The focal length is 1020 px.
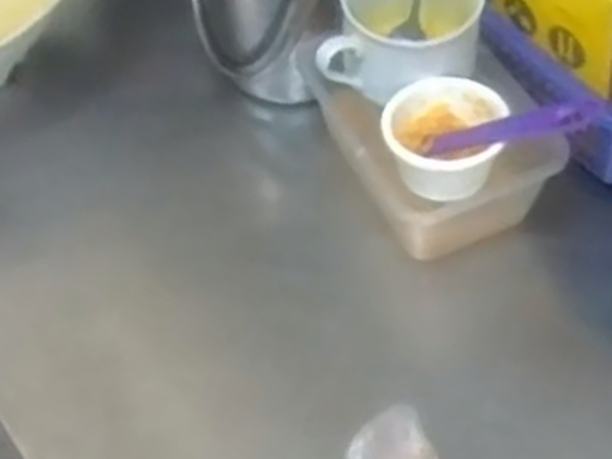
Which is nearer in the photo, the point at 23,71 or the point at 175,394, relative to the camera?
the point at 175,394

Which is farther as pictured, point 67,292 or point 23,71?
point 23,71

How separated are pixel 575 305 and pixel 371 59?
0.194 m

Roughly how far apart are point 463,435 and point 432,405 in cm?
2.6

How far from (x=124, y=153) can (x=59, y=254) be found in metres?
0.101

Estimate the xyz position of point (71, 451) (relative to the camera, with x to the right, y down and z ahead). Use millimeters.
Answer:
(-138, 130, 592)

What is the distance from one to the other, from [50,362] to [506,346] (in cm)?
28.0

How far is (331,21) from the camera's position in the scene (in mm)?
656

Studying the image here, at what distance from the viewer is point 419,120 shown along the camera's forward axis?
2.005ft

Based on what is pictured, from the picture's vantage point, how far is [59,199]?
712 millimetres

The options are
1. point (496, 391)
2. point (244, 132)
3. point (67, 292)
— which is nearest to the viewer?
point (496, 391)

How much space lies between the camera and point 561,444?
560mm

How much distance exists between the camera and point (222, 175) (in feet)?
2.360

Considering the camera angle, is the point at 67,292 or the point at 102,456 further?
the point at 67,292

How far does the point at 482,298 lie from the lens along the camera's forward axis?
0.627m

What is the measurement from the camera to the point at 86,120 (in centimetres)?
77.7

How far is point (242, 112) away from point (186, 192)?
0.296 ft

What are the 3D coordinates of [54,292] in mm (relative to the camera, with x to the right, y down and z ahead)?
(-162, 41, 662)

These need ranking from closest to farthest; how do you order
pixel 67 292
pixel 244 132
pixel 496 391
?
1. pixel 496 391
2. pixel 67 292
3. pixel 244 132

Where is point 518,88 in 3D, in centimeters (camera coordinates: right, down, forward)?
(13.9, -9.2, 67.2)

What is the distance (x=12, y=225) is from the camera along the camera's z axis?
0.704 meters

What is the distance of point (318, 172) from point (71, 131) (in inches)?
7.53

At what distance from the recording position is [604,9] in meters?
0.571
